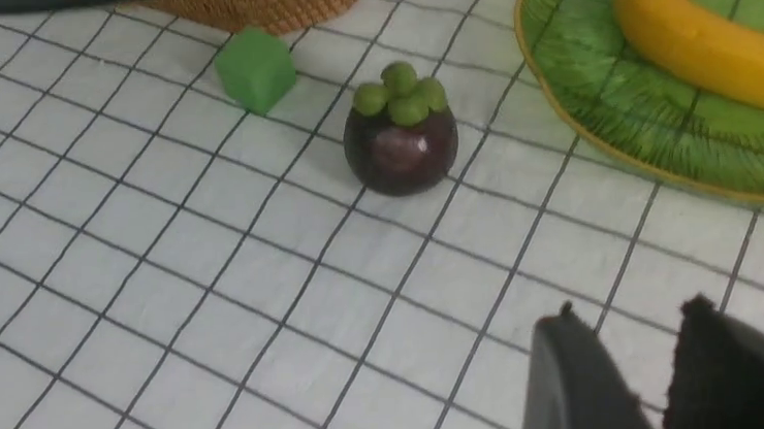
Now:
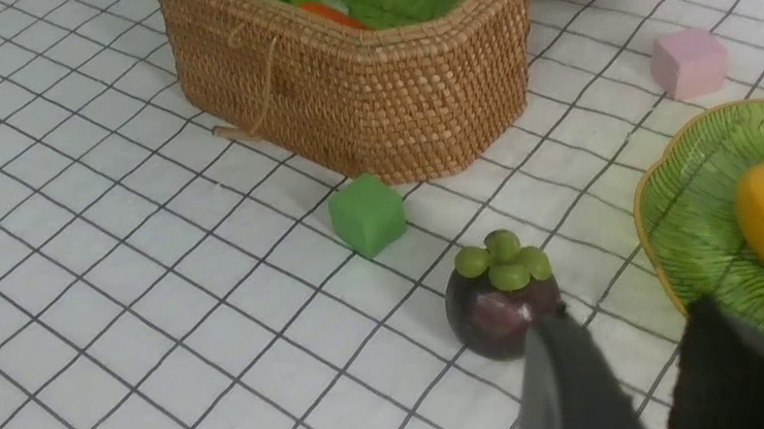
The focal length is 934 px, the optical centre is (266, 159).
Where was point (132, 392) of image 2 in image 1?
[38, 287]
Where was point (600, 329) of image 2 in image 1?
[491, 151]
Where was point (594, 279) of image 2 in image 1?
[483, 102]
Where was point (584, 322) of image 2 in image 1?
[476, 146]
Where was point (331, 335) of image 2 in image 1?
[233, 199]
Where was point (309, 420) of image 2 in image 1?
[218, 286]
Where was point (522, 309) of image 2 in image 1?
[421, 143]
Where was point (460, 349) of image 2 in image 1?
[361, 191]
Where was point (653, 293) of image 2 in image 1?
[539, 107]
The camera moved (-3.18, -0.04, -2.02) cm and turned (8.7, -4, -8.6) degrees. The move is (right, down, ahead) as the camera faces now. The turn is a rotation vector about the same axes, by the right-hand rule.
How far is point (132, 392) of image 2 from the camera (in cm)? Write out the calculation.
Match in image 1: (38, 287)
Lens distortion: small
Without the rotation = (38, 287) rotated by (-8.7, 4, 8.6) degrees = (73, 400)
Disparity in x = 73 - 132 = -59 px
Pixels from centre = 73 - 266 = -193 px
Depth = (focal length * move right - pixels from centre * move ahead) / disparity = (934 * (-3.18) - (-193) * (-2.02)) / (-59) = (-2970.12 - 389.86) / (-59) = -3359.98 / (-59) = 56.9 cm
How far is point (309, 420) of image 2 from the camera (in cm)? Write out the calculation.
Match in image 1: (218, 286)
Lens distortion: small
Without the rotation = (218, 286) rotated by (-8.7, 4, 8.6) degrees = (253, 430)
Disparity in x = 253 - 309 = -56 px
Pixels from centre = 253 - 266 = -13 px
Depth = (focal length * move right - pixels from centre * move ahead) / disparity = (934 * (-3.18) - (-13) * (-2.02)) / (-56) = (-2970.12 - 26.26) / (-56) = -2996.38 / (-56) = 53.5 cm
